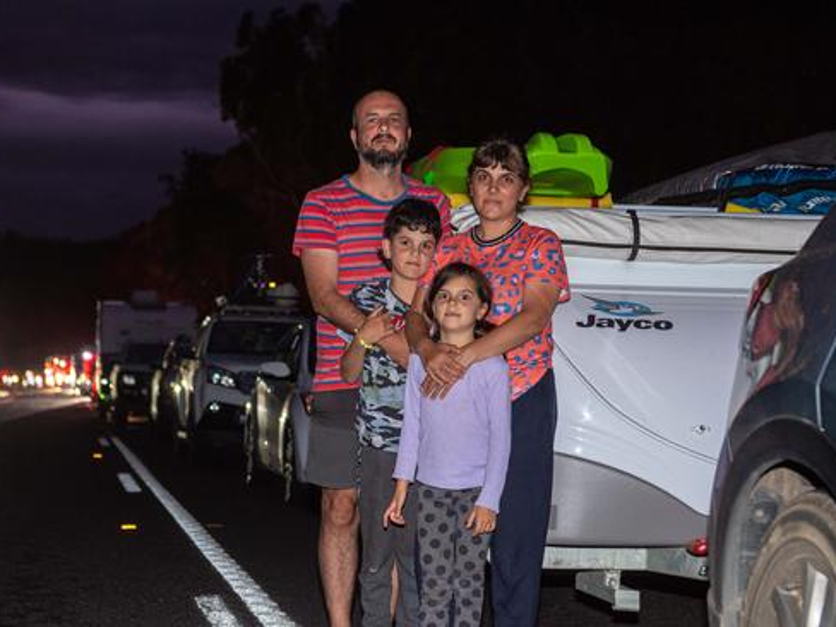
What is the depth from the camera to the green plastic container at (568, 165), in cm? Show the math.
Opposite edges: (529, 165), (611, 165)
Physical size parallel to the image plane ≈ 37.3 cm
Apparent size = 611 − 529 = 82 px
Focal length ≈ 1540 px
Distance = focal length × physical size ÷ apparent size = 1540 × 37.3 ÷ 82 = 700.5 cm
